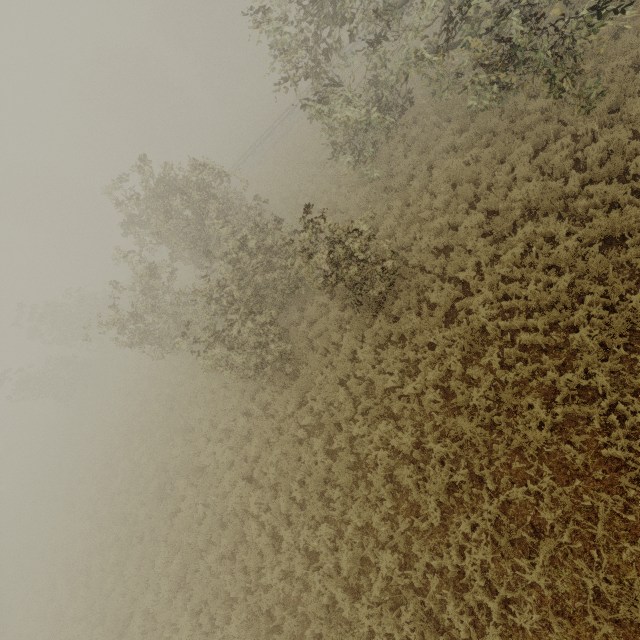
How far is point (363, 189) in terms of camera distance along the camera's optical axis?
14609 mm

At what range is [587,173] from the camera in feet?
27.8

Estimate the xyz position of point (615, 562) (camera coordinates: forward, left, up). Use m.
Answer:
(5.29, -4.89, -4.01)

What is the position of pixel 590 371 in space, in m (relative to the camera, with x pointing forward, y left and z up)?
(6.46, -5.46, -1.04)

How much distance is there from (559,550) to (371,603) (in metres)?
4.12

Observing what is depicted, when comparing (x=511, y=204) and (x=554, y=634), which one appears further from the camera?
(x=511, y=204)

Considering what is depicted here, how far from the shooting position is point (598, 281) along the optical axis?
7.43 metres

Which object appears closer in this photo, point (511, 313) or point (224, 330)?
point (511, 313)

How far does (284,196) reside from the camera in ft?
67.6

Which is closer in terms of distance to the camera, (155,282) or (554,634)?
(554,634)

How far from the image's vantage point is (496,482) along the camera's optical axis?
269 inches

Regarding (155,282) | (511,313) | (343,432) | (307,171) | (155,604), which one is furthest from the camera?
(307,171)

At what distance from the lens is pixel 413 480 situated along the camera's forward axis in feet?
25.1

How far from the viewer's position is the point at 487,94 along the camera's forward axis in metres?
9.49

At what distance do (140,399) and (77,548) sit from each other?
24.7 ft

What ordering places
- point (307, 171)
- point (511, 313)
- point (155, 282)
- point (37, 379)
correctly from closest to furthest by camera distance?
point (511, 313) < point (155, 282) < point (307, 171) < point (37, 379)

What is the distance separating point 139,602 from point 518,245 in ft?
54.9

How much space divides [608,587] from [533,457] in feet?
6.85

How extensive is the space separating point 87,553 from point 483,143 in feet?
80.7

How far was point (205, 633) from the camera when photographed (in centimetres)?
948
